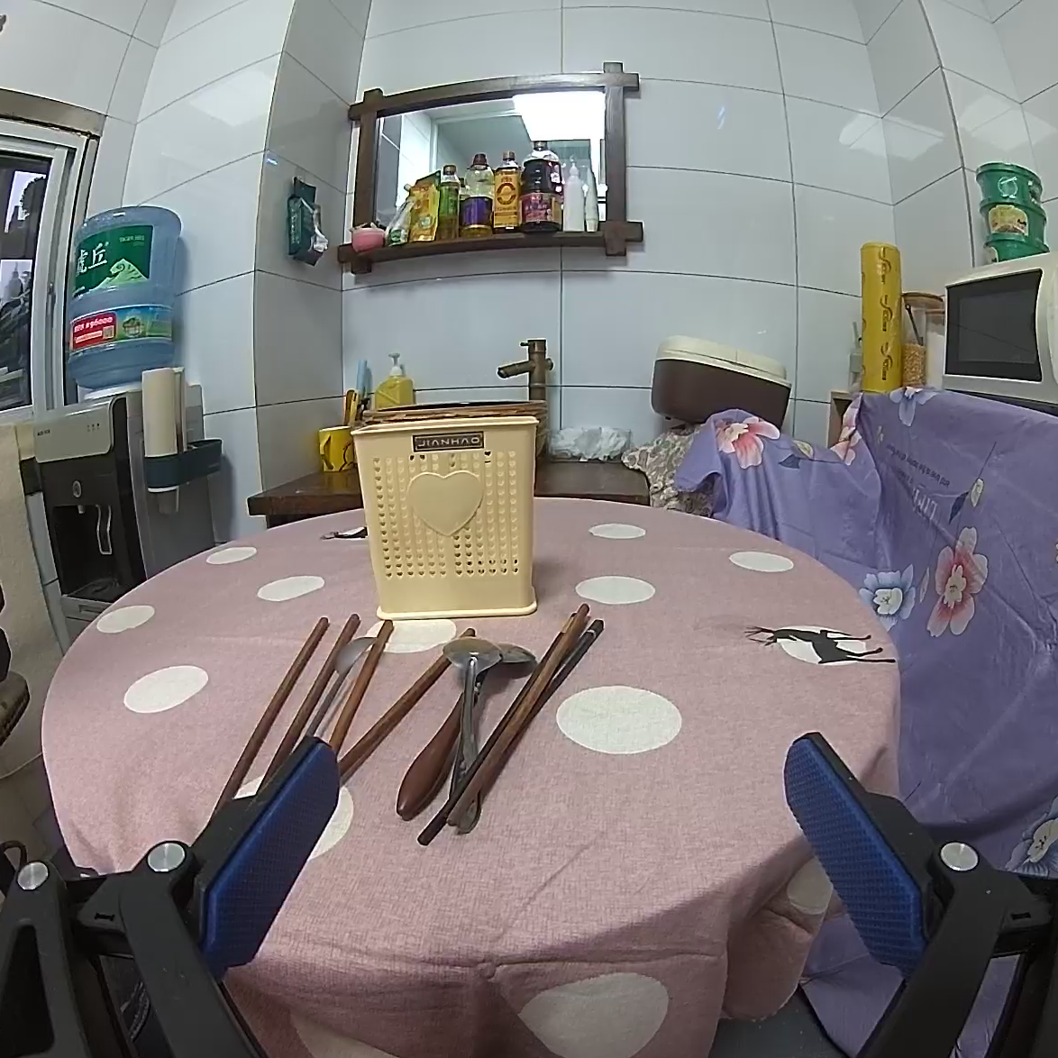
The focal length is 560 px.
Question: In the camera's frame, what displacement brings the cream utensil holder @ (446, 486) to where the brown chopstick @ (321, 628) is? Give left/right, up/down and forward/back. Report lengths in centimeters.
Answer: Left by 10.6 centimetres / down by 10.8 centimetres / forward by 0.8 centimetres.

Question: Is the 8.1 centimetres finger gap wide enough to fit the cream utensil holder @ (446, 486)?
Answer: No.

